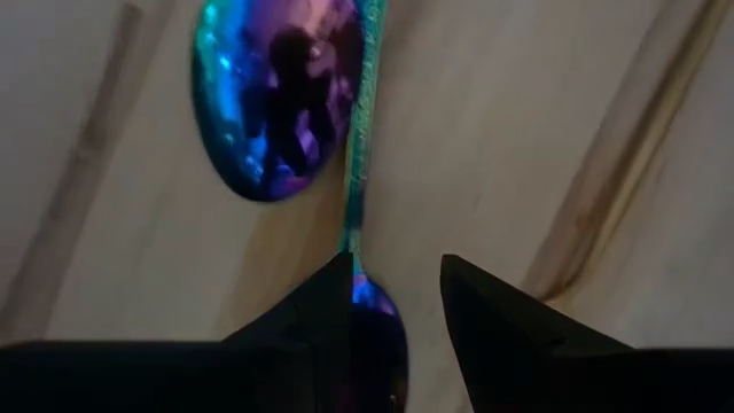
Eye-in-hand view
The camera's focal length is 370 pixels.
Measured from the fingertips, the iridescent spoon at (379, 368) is 35 millimetres away.
